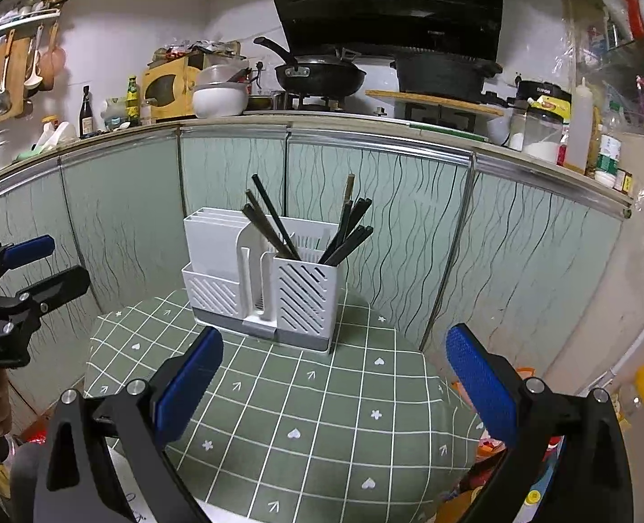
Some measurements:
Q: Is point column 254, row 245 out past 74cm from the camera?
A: no
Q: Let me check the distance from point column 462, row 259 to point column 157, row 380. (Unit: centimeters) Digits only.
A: 63.1
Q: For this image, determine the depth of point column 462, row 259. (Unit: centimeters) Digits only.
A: 57.9
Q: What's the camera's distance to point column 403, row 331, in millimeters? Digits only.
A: 754
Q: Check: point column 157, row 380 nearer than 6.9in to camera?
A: yes
